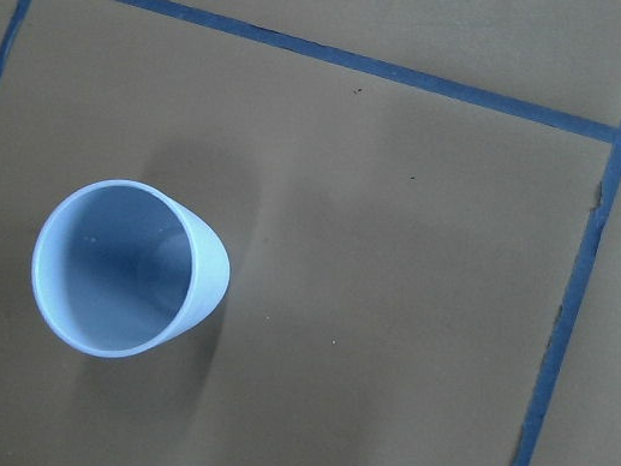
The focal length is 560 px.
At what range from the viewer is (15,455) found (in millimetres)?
350

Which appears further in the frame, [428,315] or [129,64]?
[129,64]

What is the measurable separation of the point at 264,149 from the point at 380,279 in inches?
4.25

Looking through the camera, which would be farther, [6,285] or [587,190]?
[6,285]

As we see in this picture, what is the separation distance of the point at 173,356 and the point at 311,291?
0.10 metres

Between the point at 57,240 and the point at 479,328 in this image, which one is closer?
the point at 57,240

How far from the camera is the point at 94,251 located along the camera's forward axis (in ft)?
0.96

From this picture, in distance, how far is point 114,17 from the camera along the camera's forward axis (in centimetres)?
36.8

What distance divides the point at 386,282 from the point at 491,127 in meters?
0.11

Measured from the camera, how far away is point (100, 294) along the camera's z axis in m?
0.30

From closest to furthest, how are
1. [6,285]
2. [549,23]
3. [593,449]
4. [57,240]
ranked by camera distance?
[57,240], [593,449], [549,23], [6,285]

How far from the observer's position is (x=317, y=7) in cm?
35.3

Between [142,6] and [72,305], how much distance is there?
0.688ft

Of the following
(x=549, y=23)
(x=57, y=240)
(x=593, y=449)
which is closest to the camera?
(x=57, y=240)

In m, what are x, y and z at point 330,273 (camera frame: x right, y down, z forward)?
(0.012, 0.024, 0.338)

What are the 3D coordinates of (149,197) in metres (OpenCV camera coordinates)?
(-0.078, -0.017, 0.267)

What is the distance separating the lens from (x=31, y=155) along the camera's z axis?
0.37 m

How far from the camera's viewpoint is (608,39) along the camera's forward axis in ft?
1.09

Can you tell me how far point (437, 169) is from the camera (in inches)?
13.22

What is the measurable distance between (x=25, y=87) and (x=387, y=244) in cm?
26.3

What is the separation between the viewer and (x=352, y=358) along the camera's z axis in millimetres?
332

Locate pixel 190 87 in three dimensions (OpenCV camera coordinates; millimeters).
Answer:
(-78, -94, 358)

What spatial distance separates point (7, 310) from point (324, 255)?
0.21m
